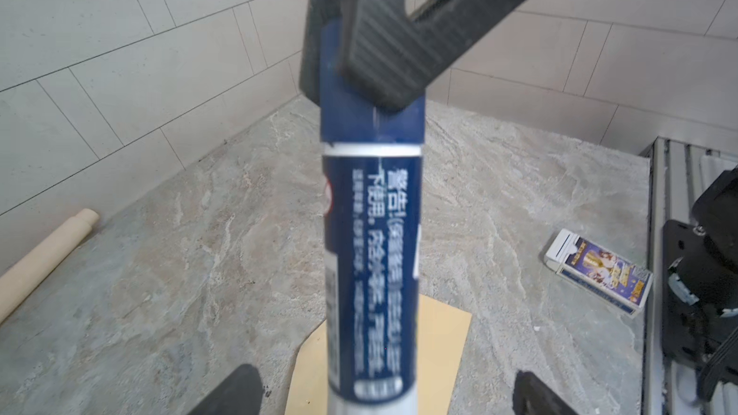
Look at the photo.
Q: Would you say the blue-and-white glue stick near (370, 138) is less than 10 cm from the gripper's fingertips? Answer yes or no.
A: Yes
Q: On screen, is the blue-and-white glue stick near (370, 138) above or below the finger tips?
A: Above
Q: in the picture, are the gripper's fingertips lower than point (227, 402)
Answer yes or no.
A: No
